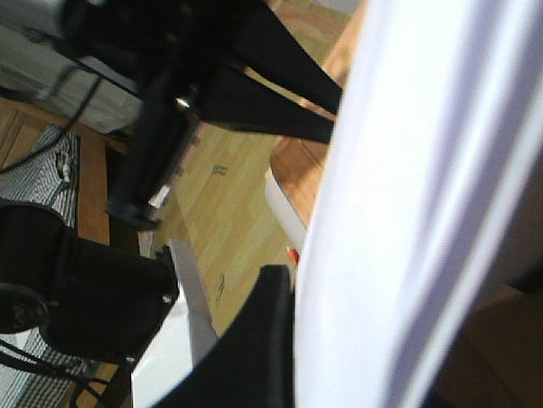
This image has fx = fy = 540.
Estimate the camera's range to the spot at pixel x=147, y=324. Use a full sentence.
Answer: The camera sees the spot at pixel x=147, y=324 at a depth of 19.2 inches.
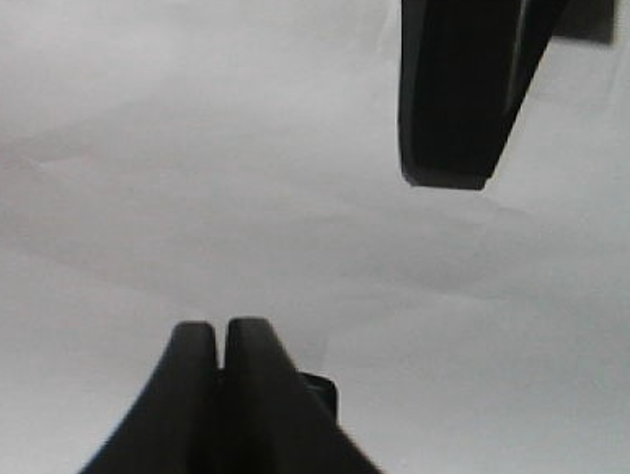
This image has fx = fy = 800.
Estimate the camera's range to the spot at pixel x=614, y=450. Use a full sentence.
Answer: The camera sees the spot at pixel x=614, y=450 at a depth of 10.1 inches.
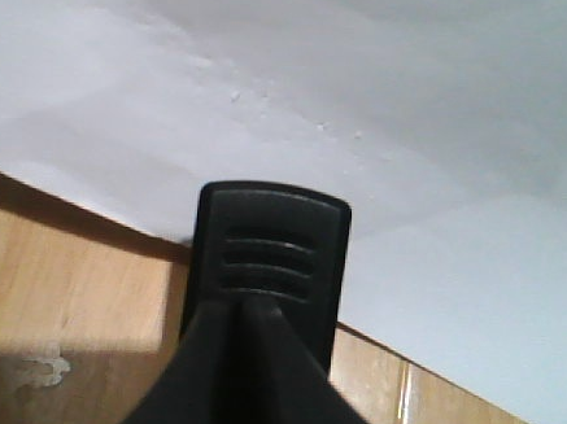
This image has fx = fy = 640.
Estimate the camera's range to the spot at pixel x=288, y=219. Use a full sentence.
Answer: The camera sees the spot at pixel x=288, y=219 at a depth of 5.0 inches.
